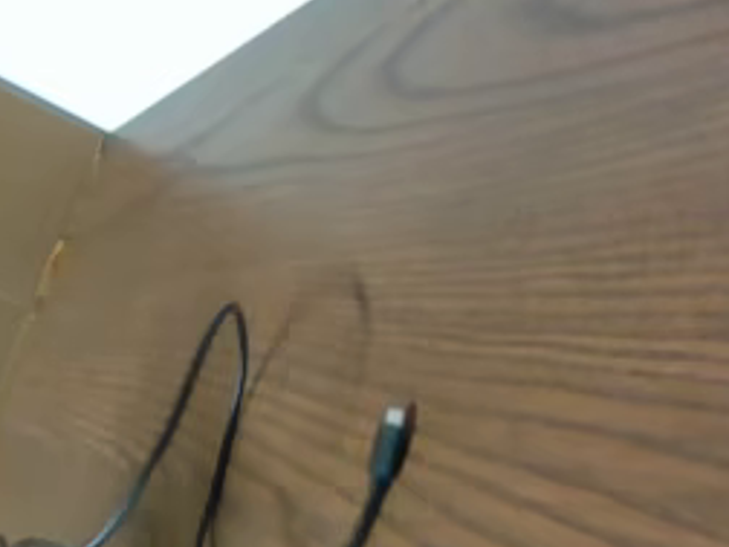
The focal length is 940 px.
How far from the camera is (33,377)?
2.929 ft

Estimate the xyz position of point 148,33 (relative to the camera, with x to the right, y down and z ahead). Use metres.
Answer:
(-0.186, -0.208, 0.808)

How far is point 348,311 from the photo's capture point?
0.457 m

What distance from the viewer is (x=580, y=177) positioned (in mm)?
367

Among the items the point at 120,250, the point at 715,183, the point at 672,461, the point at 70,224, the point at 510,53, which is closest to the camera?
the point at 672,461

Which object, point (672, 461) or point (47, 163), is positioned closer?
point (672, 461)

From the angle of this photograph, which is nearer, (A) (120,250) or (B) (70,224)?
(A) (120,250)

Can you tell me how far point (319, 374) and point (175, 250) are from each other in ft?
0.927

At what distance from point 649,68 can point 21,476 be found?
630 mm

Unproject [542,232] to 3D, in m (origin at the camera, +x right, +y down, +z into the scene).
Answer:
(0.062, -0.014, 0.370)

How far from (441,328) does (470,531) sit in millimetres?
92

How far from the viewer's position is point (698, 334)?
0.296 m

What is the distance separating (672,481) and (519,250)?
121 millimetres

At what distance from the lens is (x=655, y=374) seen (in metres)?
0.300

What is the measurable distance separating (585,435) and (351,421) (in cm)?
12.7

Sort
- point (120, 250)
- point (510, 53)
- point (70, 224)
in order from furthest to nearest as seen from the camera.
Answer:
1. point (70, 224)
2. point (120, 250)
3. point (510, 53)

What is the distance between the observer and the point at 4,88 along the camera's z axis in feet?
3.289

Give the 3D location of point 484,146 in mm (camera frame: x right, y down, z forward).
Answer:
(47, -53, 425)

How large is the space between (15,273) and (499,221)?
74.1cm

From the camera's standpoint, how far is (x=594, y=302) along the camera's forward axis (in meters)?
0.333

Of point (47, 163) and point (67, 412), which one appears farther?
point (47, 163)

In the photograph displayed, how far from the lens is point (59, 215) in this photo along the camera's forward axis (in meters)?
1.026

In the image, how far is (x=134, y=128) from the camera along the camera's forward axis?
0.962m
